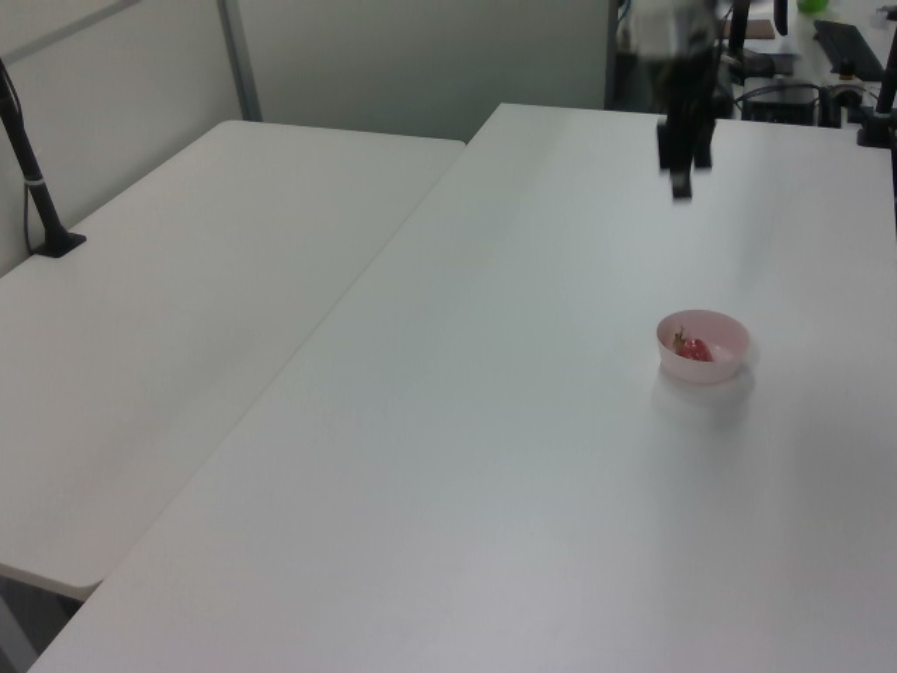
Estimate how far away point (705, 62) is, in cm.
92.0
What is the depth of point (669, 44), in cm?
90.5
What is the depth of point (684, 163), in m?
0.943
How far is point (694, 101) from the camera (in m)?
0.964
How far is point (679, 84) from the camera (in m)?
0.931
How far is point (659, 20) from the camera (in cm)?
89.7
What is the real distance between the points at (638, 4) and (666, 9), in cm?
4.1
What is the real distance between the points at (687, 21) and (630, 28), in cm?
9.5
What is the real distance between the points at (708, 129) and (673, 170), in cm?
10.8
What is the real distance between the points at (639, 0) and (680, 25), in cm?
5.3
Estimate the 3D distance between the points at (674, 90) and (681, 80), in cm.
1.3
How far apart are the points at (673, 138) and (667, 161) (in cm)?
3.1
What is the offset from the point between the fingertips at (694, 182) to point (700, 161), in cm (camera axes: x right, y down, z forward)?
1.5, -3.1, 2.8
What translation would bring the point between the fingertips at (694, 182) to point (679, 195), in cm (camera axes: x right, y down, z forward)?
-3.0, 2.2, -4.4
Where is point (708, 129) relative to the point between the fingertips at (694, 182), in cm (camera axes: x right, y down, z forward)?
1.4, -6.2, -0.9
